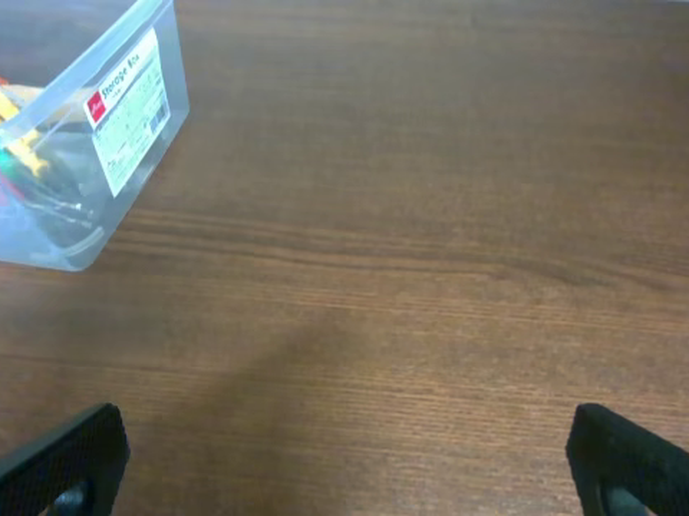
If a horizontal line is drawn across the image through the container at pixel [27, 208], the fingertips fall below it.
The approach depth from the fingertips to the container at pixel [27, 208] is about 11.8cm.
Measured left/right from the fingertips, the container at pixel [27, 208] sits 13.6cm left.
